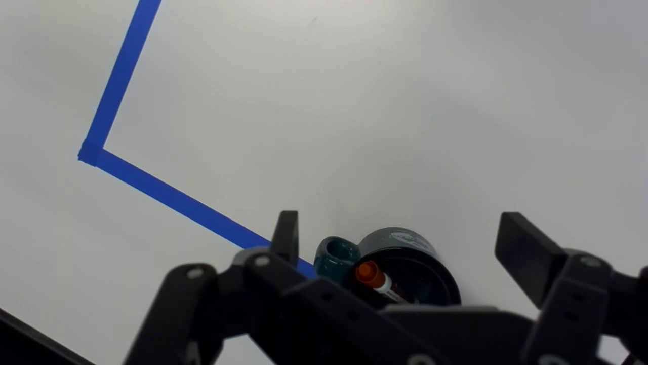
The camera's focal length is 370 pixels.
Pixel (x=354, y=185) sits 0.40 m from the camera.
The 3D distance between pixel (x=118, y=241) and pixel (x=46, y=207) comes to 0.10 m.
The camera's distance to pixel (x=334, y=277) comes out to 0.33 m.
Measured point to point, pixel (x=354, y=185) and pixel (x=334, y=277) are 0.11 m apart.
In this image, the depth of pixel (x=118, y=241) is roughly 0.45 m.
